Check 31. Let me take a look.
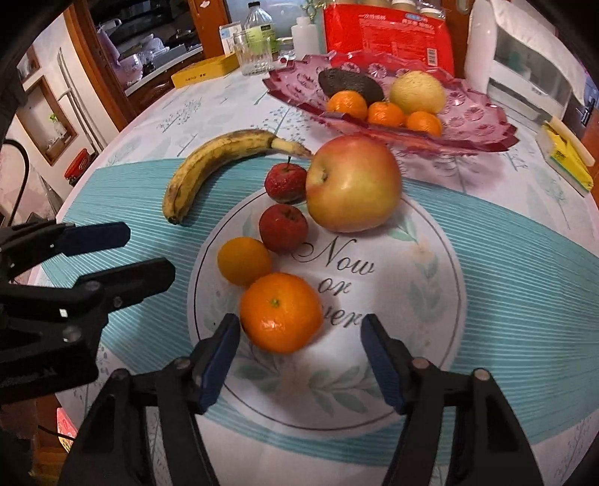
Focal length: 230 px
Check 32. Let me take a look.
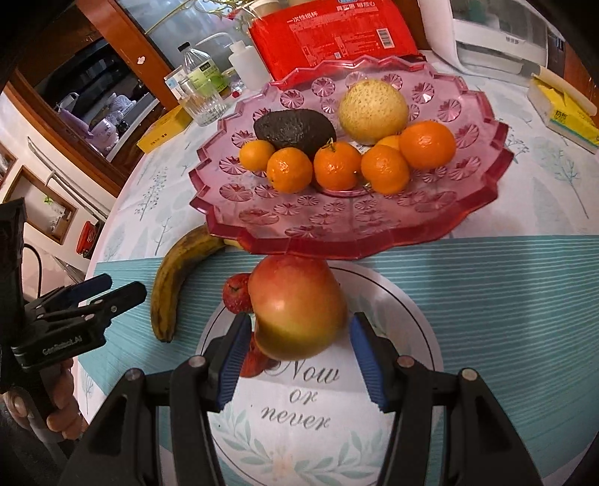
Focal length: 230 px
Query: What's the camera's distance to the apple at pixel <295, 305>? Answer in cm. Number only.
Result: 10.9
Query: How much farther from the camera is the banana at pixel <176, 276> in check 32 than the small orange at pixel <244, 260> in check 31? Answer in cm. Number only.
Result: 7.0
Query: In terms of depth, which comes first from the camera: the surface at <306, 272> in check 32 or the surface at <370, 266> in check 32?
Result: surface at <306, 272> in check 32
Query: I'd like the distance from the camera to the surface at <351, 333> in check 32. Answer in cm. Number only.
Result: 11.4
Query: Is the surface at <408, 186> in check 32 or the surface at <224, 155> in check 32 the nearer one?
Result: surface at <408, 186> in check 32
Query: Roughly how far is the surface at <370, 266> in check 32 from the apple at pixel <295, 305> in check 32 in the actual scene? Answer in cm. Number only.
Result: 7.9
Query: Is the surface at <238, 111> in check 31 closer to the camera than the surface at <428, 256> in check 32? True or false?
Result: False
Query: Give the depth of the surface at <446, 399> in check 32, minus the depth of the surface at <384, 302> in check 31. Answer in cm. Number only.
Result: -7.7
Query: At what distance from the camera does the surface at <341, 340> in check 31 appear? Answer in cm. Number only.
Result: 13.1
